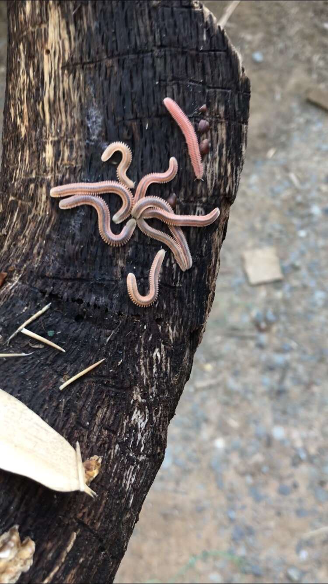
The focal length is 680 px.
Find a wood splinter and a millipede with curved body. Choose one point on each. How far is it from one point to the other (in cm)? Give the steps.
Wood splinter: at (80, 374), depth ≈ 20.7 cm
Millipede with curved body: at (99, 191), depth ≈ 21.3 cm
Gap in the image plane ≈ 5.7 cm
Depth gap = 21.3 − 20.7 = 0.6 cm
Total distance = √(gap in the image plane² + depth gap²) = √(5.7² + 0.6²) = 5.7 cm
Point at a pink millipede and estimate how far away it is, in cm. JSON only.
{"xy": [186, 134], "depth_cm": 21.2}
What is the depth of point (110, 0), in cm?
20.2
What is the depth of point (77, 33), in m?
0.205
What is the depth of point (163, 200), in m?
0.216
